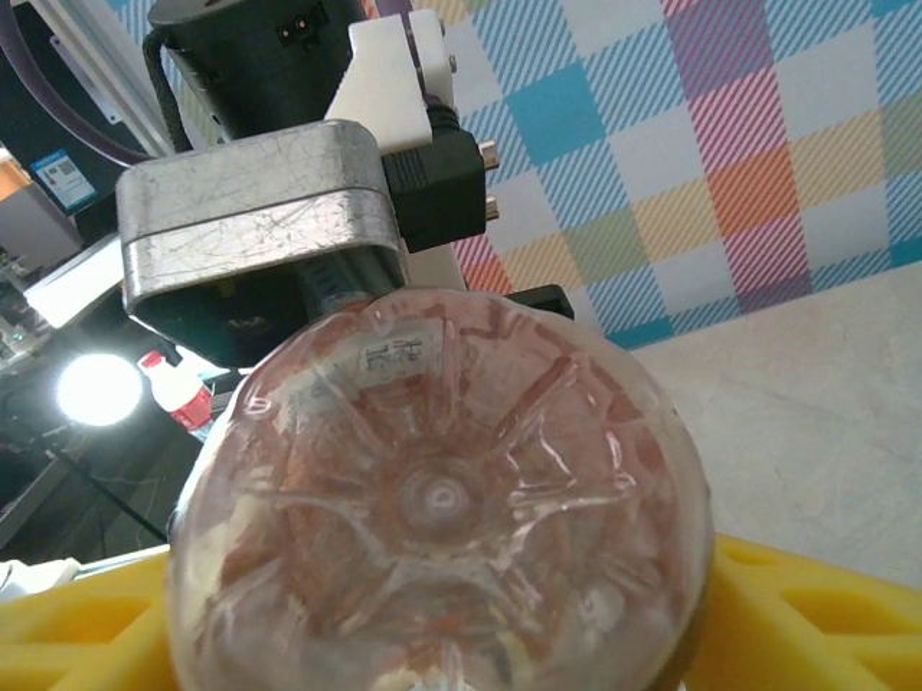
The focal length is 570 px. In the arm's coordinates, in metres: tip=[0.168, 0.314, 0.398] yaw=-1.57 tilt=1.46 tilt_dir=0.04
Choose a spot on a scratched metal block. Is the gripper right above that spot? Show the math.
Scratched metal block: at (252, 216)
Spot straight below the gripper: (463, 560)
Gap right in the image ≈ -0.008 m
Gap up in the image ≈ 0.022 m
Image right, in the arm's axes = (cos(yaw), sin(yaw)) = (cos(-1.57), sin(-1.57)) = (0.001, -1.000)
Image up, in the arm's axes = (-sin(yaw), cos(yaw)) = (1.000, 0.001)
Move = gap right × image right + gap up × image up = -0.008 × (0.001, -1.000) + 0.022 × (1.000, 0.001) = (0.022, 0.008) m
Goal = tip + move = (0.168, 0.314) + (0.022, 0.008) = (0.190, 0.322) m
Distance to move = √(0.022² + 0.008²) = 0.023 m
Lined up (within 0.02 m)? 0.023 ≥ 0.02, so no
